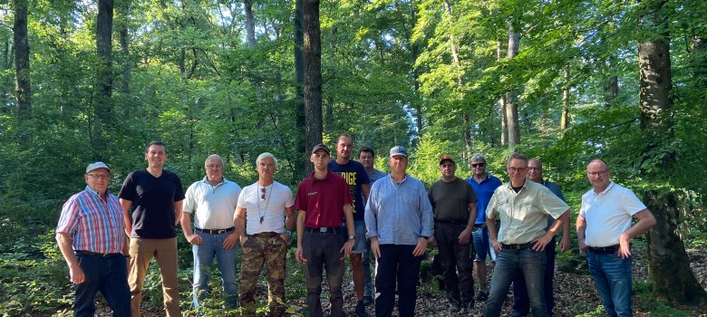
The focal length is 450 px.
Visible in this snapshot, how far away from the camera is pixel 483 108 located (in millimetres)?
6645

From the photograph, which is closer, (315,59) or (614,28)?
(614,28)

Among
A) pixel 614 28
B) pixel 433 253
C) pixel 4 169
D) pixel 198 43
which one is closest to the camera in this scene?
pixel 614 28

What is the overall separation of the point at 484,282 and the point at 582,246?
1882 mm

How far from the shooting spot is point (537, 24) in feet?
20.8

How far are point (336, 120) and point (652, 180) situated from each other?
38.4 feet

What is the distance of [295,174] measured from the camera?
38.6ft

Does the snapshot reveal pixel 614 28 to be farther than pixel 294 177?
No

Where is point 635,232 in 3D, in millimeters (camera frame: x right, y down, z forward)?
(2649, 693, 4207)

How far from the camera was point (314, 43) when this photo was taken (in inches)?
295

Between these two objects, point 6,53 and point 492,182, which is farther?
point 6,53

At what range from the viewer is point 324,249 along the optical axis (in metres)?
4.78

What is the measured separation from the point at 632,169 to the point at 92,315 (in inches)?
232

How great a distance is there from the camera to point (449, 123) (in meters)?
24.5

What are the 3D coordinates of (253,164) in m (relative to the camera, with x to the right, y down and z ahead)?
(-3.06, 0.18, 13.70)

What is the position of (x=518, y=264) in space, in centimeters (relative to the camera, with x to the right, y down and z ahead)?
(165, 107, 451)

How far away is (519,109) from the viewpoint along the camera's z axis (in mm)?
23078

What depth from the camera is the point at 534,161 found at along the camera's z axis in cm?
560

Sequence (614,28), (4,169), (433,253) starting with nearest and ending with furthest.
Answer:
(614,28), (433,253), (4,169)

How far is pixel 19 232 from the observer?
339 inches

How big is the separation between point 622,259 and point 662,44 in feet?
10.5

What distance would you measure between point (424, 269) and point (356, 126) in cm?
1386

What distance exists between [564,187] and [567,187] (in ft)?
0.27
